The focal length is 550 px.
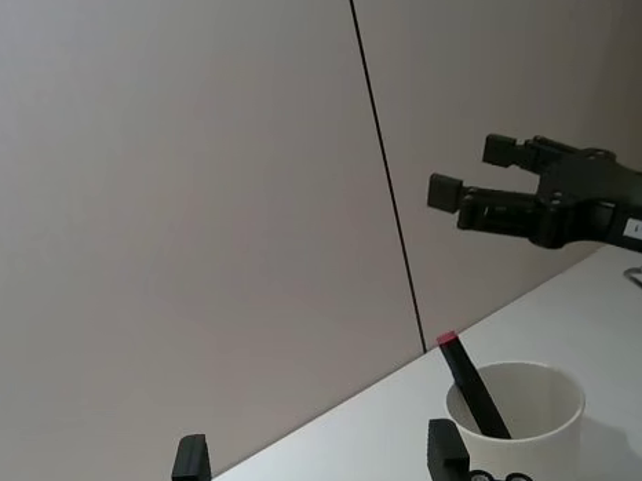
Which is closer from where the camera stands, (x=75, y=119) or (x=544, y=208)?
(x=544, y=208)

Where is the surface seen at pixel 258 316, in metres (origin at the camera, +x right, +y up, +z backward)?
(-0.061, -0.074, -0.522)

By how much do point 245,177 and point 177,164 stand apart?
6.5 cm

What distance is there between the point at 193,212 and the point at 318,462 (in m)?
0.262

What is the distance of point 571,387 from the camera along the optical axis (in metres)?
0.361

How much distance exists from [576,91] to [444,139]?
22.6 cm

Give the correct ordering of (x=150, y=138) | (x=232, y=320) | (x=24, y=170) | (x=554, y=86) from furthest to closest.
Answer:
(x=554, y=86), (x=232, y=320), (x=150, y=138), (x=24, y=170)

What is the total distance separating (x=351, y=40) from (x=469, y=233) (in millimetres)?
263

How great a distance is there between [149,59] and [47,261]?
0.180 m

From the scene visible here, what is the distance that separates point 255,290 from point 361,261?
0.407ft

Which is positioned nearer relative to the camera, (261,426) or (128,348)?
(128,348)

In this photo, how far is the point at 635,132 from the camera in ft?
2.577

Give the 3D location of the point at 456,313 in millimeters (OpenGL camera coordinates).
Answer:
(164, -89, -662)

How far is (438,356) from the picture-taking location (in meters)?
0.624

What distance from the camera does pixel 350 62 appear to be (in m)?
0.535

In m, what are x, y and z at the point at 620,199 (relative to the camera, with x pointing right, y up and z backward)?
(0.149, 0.020, -0.277)

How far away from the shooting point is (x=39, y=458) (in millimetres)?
434

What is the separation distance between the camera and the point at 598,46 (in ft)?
2.341

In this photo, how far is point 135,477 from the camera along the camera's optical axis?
0.481m

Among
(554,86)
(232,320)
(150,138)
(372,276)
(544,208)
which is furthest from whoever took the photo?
(554,86)

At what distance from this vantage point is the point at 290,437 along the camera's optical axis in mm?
548

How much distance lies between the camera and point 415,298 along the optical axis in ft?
2.049
